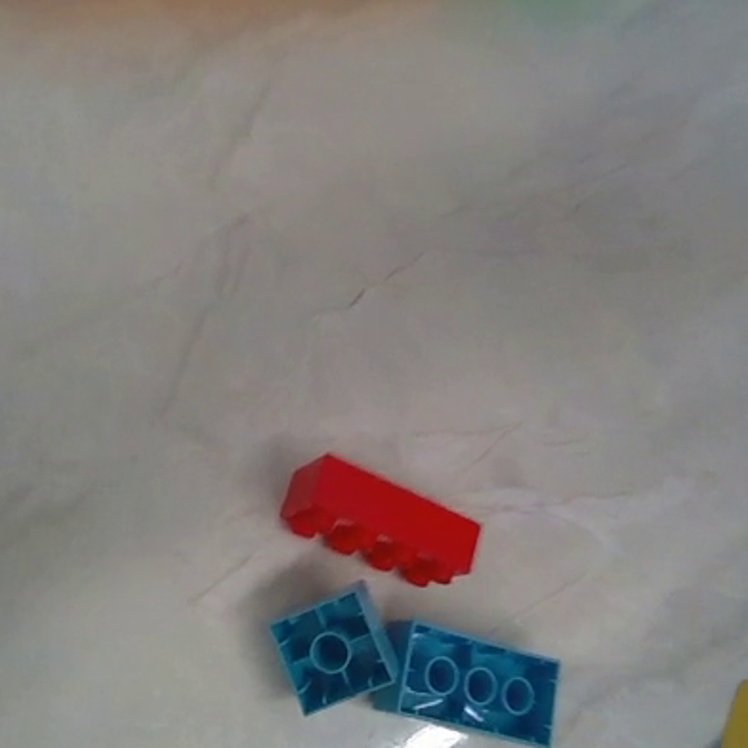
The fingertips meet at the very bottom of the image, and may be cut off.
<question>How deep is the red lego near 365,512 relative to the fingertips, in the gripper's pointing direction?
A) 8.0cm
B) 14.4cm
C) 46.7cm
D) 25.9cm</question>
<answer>B</answer>
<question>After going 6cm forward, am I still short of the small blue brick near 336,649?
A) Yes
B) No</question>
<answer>A</answer>
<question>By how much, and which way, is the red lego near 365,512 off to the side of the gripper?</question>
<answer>0.7cm right</answer>
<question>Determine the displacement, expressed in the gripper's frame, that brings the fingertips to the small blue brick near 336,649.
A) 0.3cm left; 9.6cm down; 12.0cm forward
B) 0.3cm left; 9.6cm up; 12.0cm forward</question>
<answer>A</answer>
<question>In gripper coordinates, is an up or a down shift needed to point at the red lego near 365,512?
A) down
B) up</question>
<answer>A</answer>
